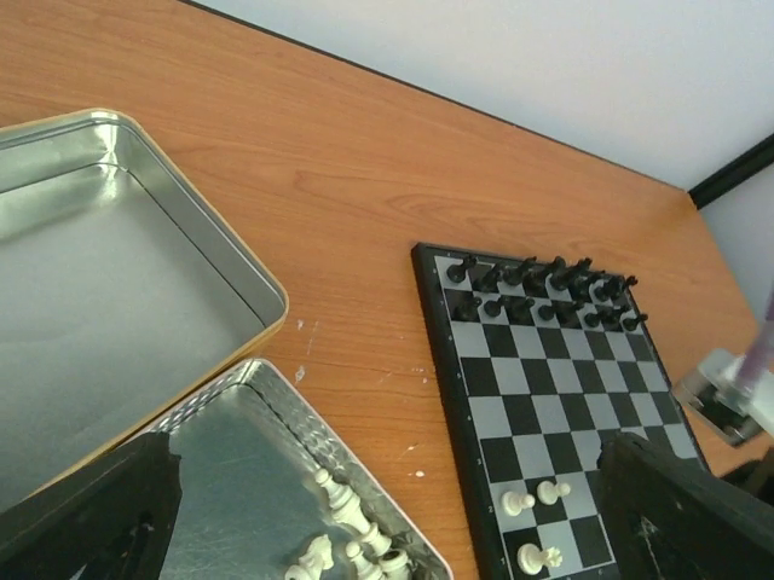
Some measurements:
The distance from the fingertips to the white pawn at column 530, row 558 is 27 centimeters.
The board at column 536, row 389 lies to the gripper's right.
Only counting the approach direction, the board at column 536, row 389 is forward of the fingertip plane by 26 centimeters.
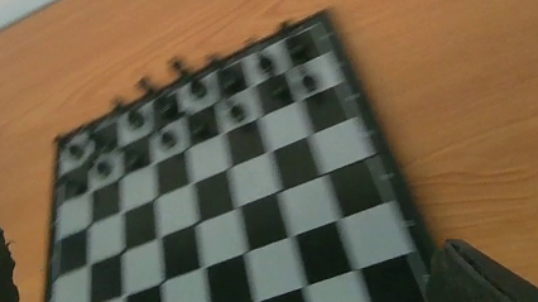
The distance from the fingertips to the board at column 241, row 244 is 24 centimeters.
